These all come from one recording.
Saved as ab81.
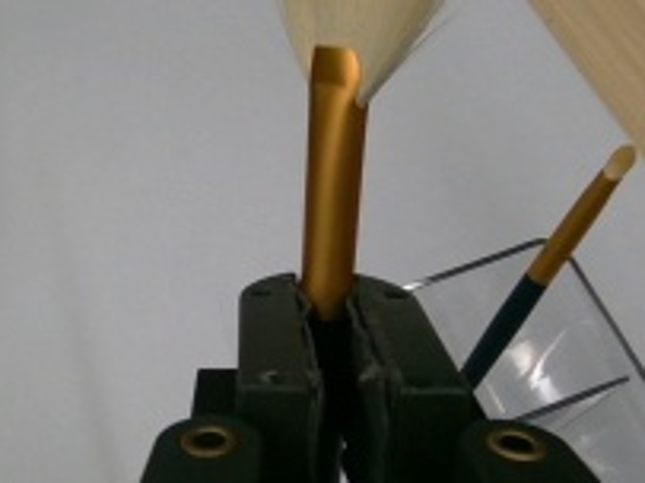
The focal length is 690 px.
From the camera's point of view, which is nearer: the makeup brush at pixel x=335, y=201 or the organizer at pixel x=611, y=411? makeup brush
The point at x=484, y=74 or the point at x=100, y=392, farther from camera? point at x=484, y=74
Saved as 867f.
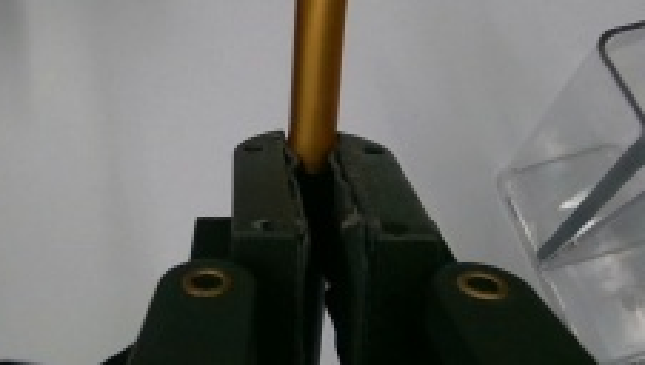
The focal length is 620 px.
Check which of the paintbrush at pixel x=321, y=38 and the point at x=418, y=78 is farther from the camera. point at x=418, y=78
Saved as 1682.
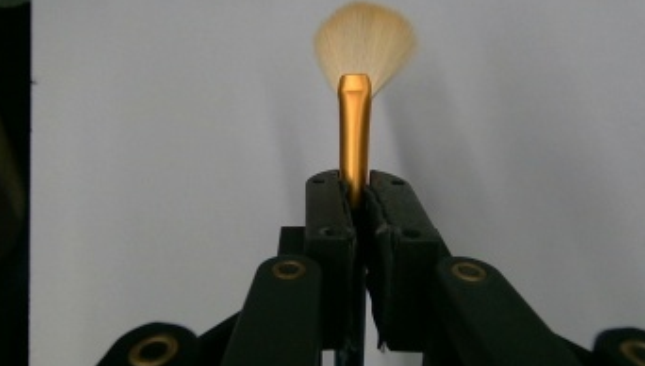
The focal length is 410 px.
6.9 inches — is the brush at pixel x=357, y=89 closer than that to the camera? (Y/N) Y
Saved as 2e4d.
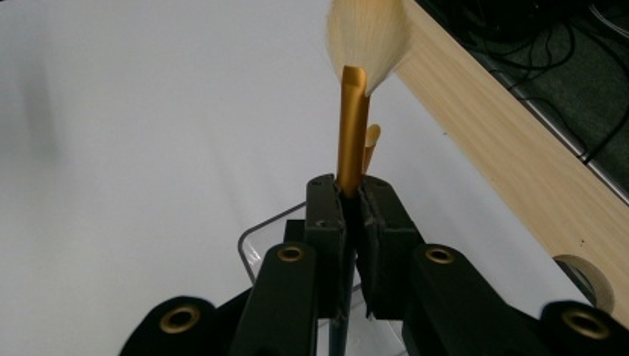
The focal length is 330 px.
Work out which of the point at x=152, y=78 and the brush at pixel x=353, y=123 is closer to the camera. brush at pixel x=353, y=123
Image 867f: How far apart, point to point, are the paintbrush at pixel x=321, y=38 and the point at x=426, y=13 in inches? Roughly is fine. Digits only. 9
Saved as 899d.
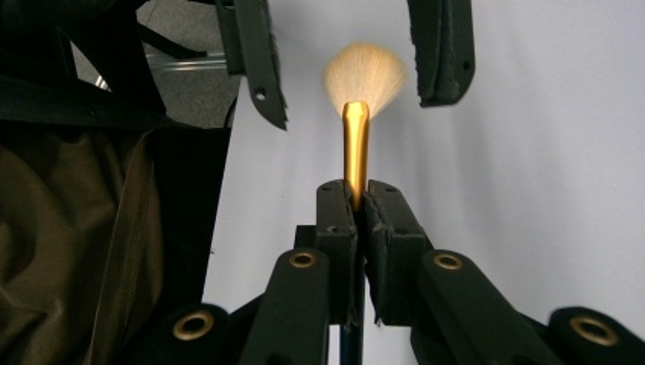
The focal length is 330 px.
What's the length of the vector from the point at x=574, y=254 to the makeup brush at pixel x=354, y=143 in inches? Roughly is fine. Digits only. 7
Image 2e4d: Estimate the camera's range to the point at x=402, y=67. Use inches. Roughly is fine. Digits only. 14
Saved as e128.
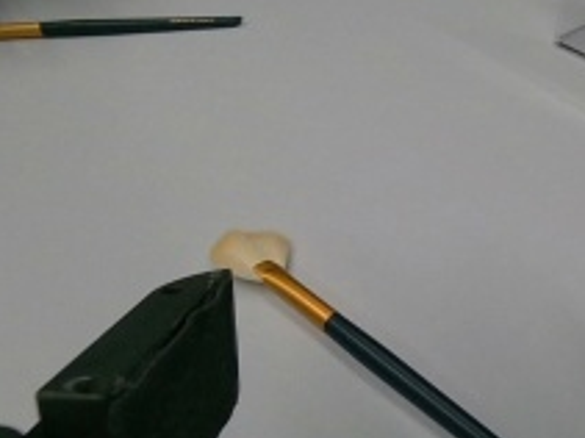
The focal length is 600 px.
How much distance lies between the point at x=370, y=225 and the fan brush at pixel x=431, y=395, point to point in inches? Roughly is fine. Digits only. 3
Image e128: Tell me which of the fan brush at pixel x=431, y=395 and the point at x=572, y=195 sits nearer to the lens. fan brush at pixel x=431, y=395
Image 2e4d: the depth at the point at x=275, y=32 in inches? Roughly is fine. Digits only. 14
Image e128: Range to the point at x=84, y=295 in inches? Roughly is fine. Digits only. 9
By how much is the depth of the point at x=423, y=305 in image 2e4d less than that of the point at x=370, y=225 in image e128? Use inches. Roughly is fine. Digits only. 6
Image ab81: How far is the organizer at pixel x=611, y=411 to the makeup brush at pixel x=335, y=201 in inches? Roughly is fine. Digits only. 9
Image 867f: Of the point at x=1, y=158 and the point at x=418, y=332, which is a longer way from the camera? point at x=1, y=158
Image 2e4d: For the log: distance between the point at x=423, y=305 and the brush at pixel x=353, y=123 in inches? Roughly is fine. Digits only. 2
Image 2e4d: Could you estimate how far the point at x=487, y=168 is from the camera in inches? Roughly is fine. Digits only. 12
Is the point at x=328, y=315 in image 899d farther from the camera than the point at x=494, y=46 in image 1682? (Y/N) N
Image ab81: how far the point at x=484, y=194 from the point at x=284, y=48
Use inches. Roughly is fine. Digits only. 5
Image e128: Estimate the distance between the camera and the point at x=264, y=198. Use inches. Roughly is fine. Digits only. 10
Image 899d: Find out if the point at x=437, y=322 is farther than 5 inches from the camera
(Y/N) N
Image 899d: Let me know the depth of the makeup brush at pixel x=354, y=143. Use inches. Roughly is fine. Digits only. 4
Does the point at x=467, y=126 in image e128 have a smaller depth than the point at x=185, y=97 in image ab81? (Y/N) Y
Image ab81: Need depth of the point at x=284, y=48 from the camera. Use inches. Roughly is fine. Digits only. 15
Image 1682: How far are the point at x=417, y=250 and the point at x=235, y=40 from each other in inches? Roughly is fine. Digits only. 6
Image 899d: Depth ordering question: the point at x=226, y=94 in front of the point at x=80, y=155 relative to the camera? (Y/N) N
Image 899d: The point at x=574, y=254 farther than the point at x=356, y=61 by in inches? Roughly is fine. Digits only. 4
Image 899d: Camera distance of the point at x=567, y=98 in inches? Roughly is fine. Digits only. 10
